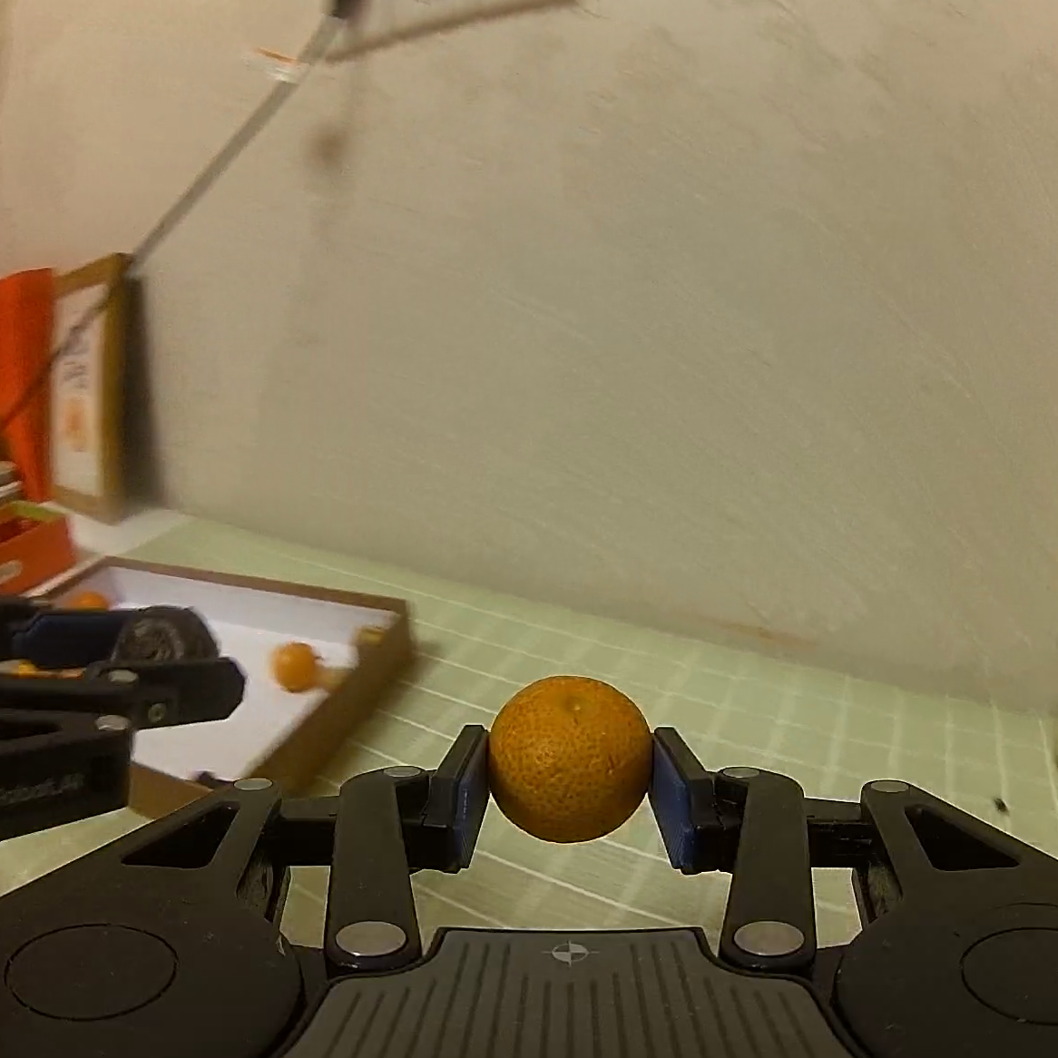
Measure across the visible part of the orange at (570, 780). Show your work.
Real size ~ 3.5 cm
Edge pixels: (570, 676), (570, 843)
Apparent size = 843 - 676 = 167 px
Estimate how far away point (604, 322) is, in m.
0.48
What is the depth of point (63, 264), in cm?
78.0
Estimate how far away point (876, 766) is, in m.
0.37
